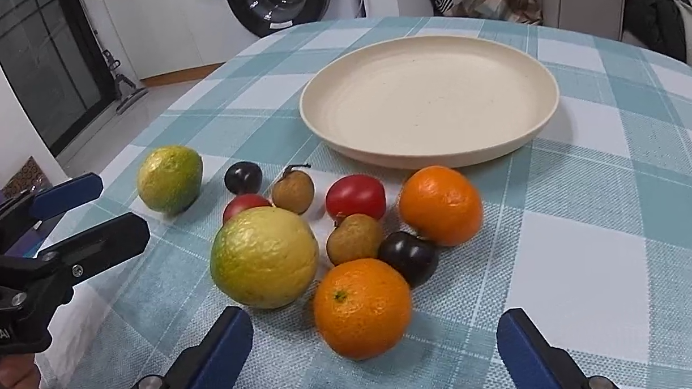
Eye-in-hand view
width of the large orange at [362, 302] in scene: 3.7 cm
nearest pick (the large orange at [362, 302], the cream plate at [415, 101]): the large orange
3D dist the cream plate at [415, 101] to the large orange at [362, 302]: 19.3 cm
